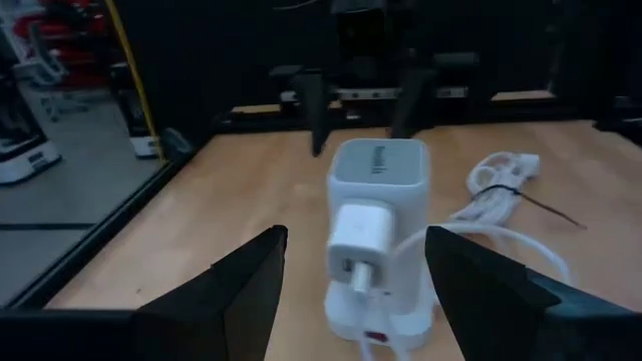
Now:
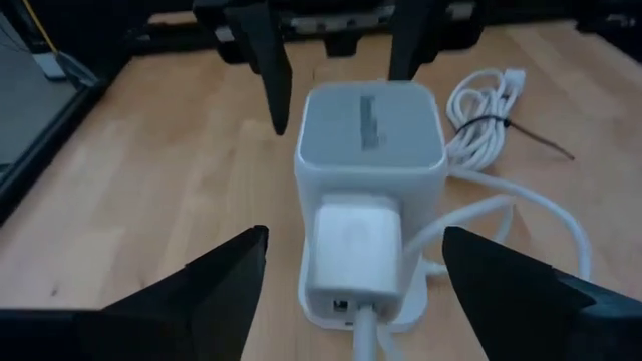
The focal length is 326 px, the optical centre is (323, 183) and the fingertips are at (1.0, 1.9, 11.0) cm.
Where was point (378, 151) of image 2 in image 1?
[382, 175]
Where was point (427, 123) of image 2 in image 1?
[415, 160]
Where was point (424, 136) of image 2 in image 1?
[412, 167]
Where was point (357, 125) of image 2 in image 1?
[371, 161]
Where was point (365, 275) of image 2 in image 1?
[363, 241]
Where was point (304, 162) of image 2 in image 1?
[333, 179]
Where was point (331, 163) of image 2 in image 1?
[350, 180]
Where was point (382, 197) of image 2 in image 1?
[381, 201]
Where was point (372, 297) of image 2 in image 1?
[368, 254]
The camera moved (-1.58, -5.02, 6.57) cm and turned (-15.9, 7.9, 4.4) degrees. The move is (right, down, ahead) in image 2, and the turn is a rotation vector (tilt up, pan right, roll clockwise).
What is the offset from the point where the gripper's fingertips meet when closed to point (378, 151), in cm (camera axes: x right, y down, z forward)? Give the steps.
Same point in image 1: (382, 175)
Lens distortion: small
Corrected for the turn = (382, 175) rotated by (15.9, -7.9, -4.4) degrees = (334, 79)
Parallax in y = 79 - 151 = -72 px
Pixels from centre = 79 - 183 = -104 px
Depth = (focal length * move down - pixels from centre * move ahead) / parallax = (326 * (-5.02) - (-104) * 6.57) / (-72) = (-1636.52 - (-683.28)) / (-72) = -953.24 / (-72) = 13.2 cm
Right of the camera = (x - centre x) * depth / focal length = (378 - 323) * 13.2 / 326 = 2.2 cm
Down from the camera = (y - centre y) * depth / focal length = (151 - 183) * 13.2 / 326 = -1.3 cm
From the fingertips = (right, down, depth) - fingertips = (2.2, -1.3, 13.2) - (1.0, 1.9, 11.0) = (1.2, -3.2, 2.2) cm
Would the fingertips close on that exact spot? no
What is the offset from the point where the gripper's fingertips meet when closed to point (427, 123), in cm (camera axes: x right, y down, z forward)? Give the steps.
Same point in image 1: (415, 160)
Lens distortion: small
Corrected for the turn = (415, 160) rotated by (15.9, -7.9, -4.4) degrees = (366, 61)
Parallax in y = 61 - 123 = -62 px
Pixels from centre = 61 - 183 = -122 px
Depth = (focal length * move down - pixels from centre * move ahead) / parallax = (326 * (-5.02) - (-122) * 6.57) / (-62) = (-1636.52 - (-801.54)) / (-62) = -834.98 / (-62) = 13.5 cm
Right of the camera = (x - centre x) * depth / focal length = (427 - 323) * 13.5 / 326 = 4.3 cm
Down from the camera = (y - centre y) * depth / focal length = (123 - 183) * 13.5 / 326 = -2.5 cm
From the fingertips = (right, down, depth) - fingertips = (4.3, -2.5, 13.5) - (1.0, 1.9, 11.0) = (3.3, -4.4, 2.5) cm
Would the fingertips close on that exact spot? no
